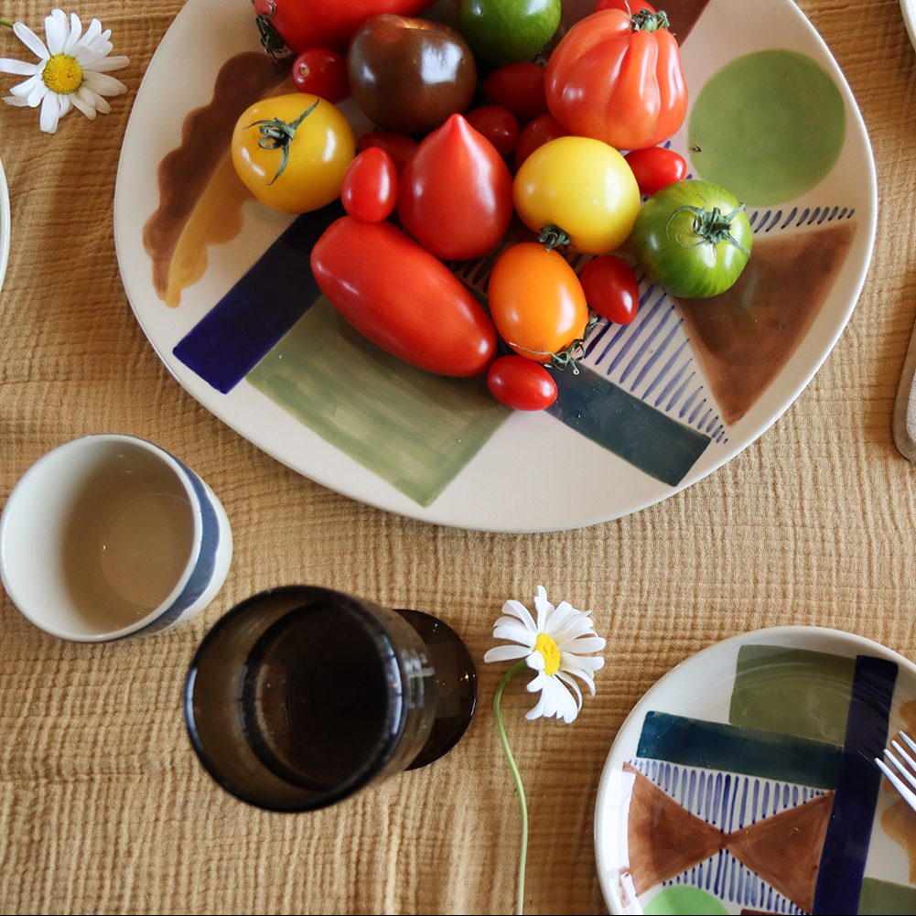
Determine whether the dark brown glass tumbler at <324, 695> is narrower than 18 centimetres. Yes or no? yes
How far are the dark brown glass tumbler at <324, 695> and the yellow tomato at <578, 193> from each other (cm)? ~24.8 centimetres
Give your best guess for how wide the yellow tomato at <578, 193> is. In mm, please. roughly 57 millimetres
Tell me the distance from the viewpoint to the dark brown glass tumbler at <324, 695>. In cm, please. The depth is 56.1 centimetres.
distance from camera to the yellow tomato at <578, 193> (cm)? Roughly 62.1 centimetres.
